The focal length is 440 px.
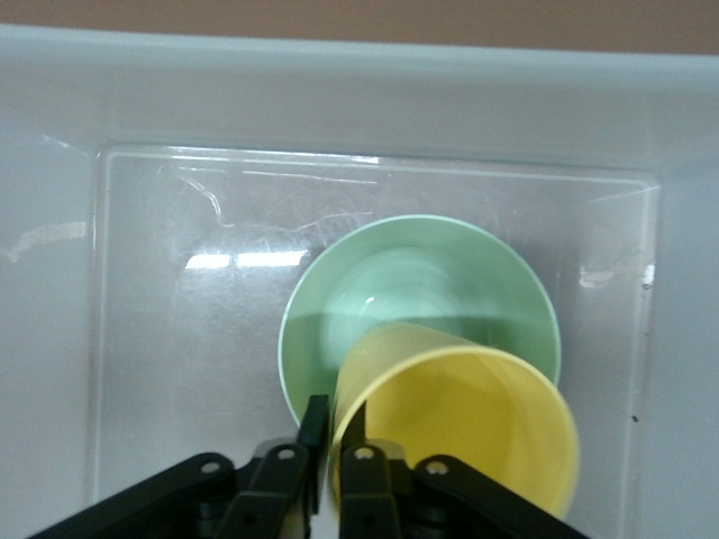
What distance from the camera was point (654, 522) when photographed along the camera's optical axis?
23.2cm

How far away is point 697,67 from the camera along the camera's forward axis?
12.2cm

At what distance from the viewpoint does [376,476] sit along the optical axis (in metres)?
0.109

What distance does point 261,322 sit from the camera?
235mm

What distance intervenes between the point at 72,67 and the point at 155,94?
0.027m

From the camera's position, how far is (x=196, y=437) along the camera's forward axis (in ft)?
0.781

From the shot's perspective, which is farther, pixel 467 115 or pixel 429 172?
pixel 429 172

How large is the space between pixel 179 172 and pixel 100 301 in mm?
83

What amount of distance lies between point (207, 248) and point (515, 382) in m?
0.167

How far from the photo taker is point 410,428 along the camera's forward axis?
0.204 meters

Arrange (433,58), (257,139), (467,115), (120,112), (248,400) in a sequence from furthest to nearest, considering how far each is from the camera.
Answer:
1. (248,400)
2. (257,139)
3. (120,112)
4. (467,115)
5. (433,58)

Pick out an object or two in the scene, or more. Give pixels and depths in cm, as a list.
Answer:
- bowl (449, 281): 22.9 cm
- box (337, 90): 15.2 cm

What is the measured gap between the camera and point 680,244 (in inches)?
8.79

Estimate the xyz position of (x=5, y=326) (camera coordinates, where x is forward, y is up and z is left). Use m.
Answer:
(0.200, -0.024, 0.166)

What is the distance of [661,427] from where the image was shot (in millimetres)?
227

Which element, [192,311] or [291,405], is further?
[192,311]

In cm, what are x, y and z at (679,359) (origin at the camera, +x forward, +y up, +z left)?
(22.1, -4.4, -16.2)

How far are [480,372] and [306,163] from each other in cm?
13.6
